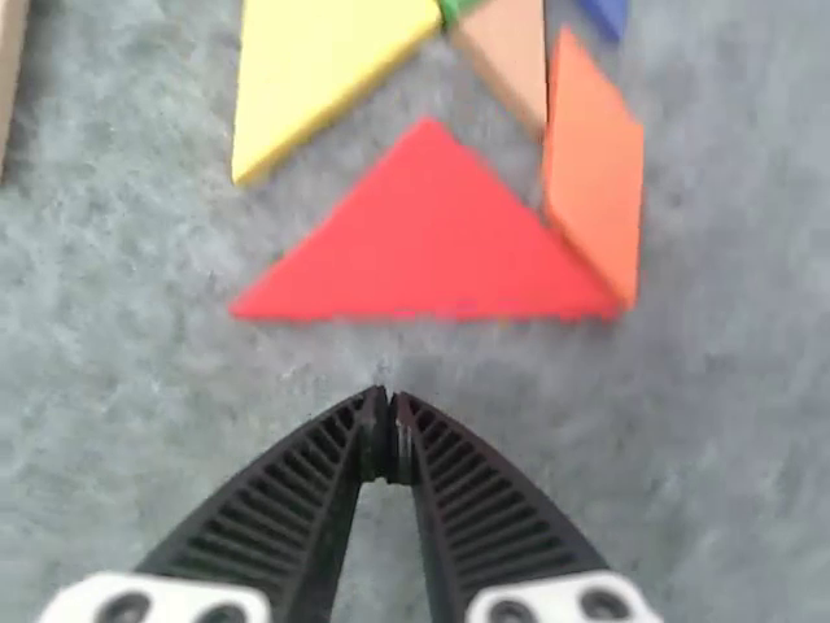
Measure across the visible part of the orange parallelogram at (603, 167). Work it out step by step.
True size: about 2.6 cm
Endpoints: (542, 166), (642, 169)
Size in pixels = sqrt((642 - 542)^2 + (169 - 166)^2) = 100 px
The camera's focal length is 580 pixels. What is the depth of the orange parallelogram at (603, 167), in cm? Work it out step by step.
Distance = focal length * true size / size in pixels = 580 * 2.6 / 100 = 15.1 cm
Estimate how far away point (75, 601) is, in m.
0.069
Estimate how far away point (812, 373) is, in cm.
16.0
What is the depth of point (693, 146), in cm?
16.2
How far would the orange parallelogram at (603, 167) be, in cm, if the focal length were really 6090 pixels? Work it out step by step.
Distance = focal length * true size / size in pixels = 6090 * 2.6 / 100 = 158.3 cm
